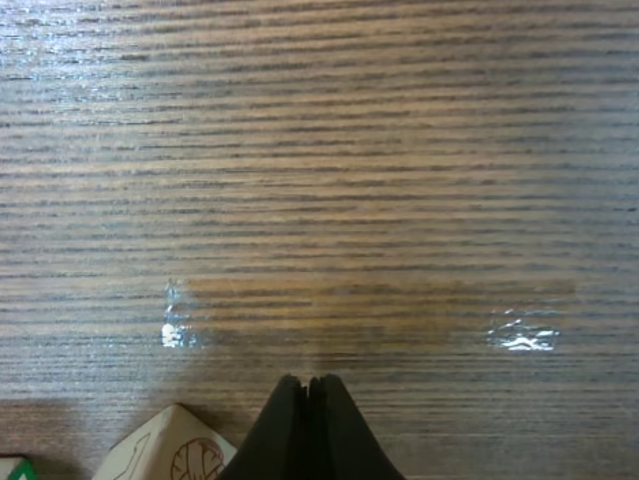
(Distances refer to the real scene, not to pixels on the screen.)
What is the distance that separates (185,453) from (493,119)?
100 millimetres

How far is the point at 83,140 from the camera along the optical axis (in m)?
0.089

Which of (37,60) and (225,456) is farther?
(225,456)

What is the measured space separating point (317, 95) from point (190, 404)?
0.081 meters

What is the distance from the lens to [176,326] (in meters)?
0.104

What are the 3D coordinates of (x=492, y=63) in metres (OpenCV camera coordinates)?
(0.032, -0.033, 0.083)

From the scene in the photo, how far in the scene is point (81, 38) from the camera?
0.082m

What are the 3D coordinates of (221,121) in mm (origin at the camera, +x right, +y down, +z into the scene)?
(-19, -23, 87)

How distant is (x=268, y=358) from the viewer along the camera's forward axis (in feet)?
0.349

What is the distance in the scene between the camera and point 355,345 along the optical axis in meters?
0.105

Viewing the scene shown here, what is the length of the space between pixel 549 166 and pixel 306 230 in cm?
5.1

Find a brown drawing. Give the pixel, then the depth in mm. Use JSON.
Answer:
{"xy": [179, 457], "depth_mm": 102}

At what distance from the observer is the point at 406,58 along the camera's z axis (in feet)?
0.272

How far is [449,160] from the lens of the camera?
0.090 meters

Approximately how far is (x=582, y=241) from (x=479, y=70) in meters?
0.043

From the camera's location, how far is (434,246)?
96 millimetres

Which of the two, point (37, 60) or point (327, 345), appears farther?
point (327, 345)
